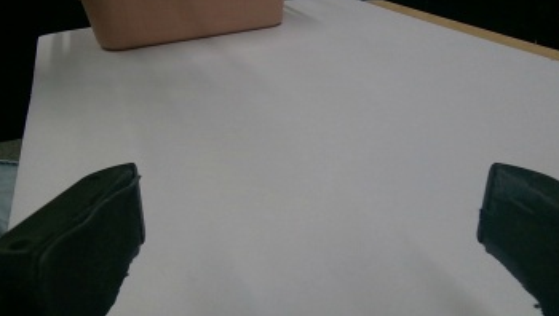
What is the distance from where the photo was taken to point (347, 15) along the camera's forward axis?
527mm

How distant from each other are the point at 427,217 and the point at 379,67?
0.213m

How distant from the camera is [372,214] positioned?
194 millimetres

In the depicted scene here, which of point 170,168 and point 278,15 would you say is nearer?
point 170,168

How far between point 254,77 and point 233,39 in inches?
4.95

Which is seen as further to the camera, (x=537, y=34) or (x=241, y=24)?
(x=537, y=34)

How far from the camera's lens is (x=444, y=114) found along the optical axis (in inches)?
11.08

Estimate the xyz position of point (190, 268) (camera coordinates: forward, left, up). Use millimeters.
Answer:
(169, 43, -54)

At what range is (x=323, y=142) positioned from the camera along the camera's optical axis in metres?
0.252

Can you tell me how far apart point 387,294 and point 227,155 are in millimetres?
136

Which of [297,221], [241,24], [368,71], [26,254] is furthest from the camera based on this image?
[241,24]

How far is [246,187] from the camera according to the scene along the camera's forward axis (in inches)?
8.46

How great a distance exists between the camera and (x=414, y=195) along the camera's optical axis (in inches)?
8.07

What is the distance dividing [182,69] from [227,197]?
0.209 metres

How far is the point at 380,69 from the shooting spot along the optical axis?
0.357 metres

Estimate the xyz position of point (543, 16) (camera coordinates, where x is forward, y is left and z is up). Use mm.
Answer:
(1547, -1200, 642)

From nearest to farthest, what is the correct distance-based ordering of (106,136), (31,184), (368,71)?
(31,184)
(106,136)
(368,71)

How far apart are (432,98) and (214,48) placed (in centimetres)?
25.2

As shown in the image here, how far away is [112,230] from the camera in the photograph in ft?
0.229

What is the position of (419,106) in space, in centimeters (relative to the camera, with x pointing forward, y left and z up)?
(29.4, -11.9, 4.4)

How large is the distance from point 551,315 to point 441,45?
1.328 ft

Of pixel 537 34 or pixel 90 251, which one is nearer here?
pixel 90 251

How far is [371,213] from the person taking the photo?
195 mm
